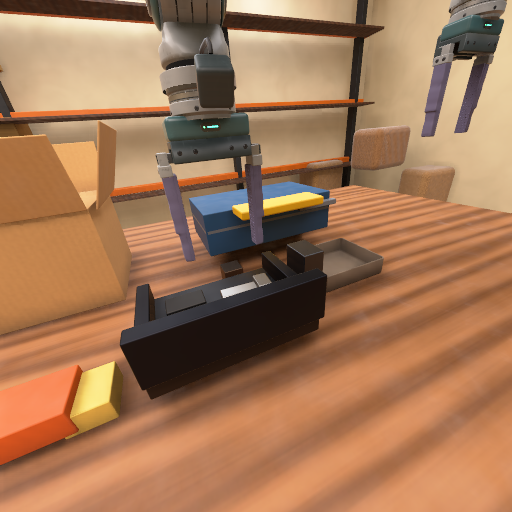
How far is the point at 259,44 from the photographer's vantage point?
94.49 inches

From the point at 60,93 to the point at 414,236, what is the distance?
2.837 meters

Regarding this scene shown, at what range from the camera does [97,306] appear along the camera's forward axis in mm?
427

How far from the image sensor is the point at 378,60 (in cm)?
279.3

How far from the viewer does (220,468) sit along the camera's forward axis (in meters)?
0.204

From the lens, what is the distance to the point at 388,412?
0.763 feet

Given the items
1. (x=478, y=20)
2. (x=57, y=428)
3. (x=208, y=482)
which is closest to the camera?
(x=208, y=482)

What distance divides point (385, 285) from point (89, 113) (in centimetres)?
252.3

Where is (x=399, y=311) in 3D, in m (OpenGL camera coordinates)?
(0.223, -0.086, -0.357)

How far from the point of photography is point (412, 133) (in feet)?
8.681

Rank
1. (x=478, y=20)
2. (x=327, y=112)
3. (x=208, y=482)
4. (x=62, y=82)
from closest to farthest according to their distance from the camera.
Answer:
(x=208, y=482) < (x=478, y=20) < (x=62, y=82) < (x=327, y=112)

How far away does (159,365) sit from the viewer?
8.71 inches

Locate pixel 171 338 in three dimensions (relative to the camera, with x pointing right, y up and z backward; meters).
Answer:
(-0.079, -0.077, -0.215)

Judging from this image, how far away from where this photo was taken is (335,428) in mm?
224

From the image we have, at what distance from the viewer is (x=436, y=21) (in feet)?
7.226

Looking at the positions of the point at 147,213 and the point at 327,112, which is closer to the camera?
the point at 147,213

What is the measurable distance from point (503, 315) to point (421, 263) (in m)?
0.159

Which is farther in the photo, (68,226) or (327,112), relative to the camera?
(327,112)

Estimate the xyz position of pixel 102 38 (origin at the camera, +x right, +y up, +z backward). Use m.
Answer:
(-1.298, 1.839, -1.940)

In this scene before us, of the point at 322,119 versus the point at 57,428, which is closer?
the point at 57,428

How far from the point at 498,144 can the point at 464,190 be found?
0.442 meters

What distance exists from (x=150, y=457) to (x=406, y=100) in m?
3.595
